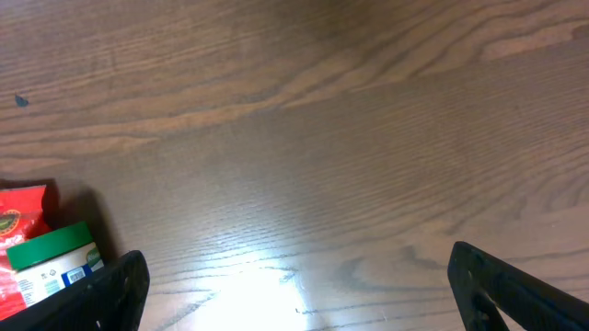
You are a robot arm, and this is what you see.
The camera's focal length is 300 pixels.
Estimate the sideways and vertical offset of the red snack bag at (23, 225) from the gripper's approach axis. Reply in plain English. Move 277 mm to the left and 112 mm down.
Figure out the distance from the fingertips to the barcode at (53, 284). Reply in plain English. It measures 288 mm.
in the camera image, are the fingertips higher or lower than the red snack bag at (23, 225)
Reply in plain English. The fingertips are lower in the camera image.
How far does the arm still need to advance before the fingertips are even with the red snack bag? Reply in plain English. About 176 mm, forward only.
